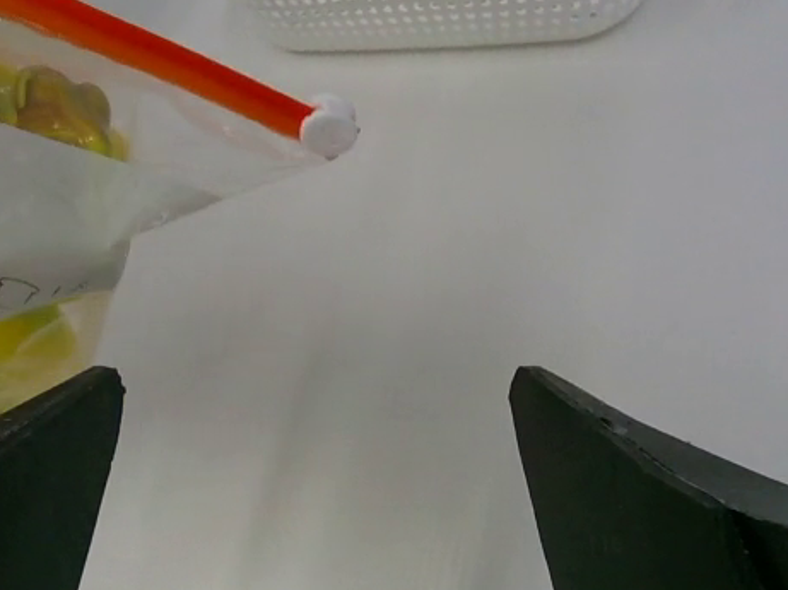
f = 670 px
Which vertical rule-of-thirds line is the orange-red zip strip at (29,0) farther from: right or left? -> right
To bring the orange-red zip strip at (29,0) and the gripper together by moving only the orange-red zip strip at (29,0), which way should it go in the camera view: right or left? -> right
